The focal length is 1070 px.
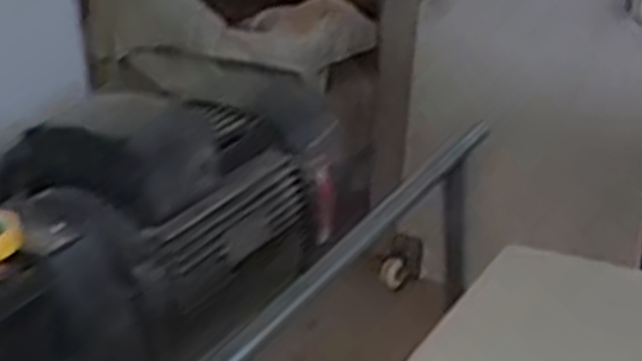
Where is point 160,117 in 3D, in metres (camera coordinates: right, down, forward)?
(-0.163, -0.064, 1.093)

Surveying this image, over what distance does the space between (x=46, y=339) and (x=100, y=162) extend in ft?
0.866

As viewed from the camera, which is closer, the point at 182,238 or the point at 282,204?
the point at 182,238

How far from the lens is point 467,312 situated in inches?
44.27

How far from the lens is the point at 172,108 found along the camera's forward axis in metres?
1.095

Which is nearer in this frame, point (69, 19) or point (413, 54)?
point (69, 19)

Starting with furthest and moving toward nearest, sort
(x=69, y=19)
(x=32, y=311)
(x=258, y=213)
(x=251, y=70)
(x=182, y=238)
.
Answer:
(x=251, y=70)
(x=69, y=19)
(x=258, y=213)
(x=182, y=238)
(x=32, y=311)

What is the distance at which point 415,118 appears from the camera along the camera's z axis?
2546 millimetres

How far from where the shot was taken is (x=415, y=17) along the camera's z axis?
245.6 centimetres

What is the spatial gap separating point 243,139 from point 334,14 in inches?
65.16

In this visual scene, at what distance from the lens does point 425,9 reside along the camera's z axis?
96.13 inches

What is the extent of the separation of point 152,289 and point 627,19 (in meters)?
1.382

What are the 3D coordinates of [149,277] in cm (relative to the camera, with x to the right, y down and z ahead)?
(-16.2, 9.1, 100.8)

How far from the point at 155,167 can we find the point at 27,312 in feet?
0.863

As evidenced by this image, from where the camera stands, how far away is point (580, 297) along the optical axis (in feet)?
3.621

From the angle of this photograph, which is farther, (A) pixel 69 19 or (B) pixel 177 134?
(A) pixel 69 19

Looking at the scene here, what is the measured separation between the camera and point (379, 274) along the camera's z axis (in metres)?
2.634

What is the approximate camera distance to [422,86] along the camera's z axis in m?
2.498

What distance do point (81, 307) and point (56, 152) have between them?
0.792 ft

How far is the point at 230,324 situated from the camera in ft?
3.744

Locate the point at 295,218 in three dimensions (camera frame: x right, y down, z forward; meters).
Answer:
(-0.029, 0.043, 1.211)

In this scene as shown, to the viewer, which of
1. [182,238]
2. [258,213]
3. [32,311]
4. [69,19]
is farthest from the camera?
[69,19]

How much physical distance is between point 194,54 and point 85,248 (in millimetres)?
2000
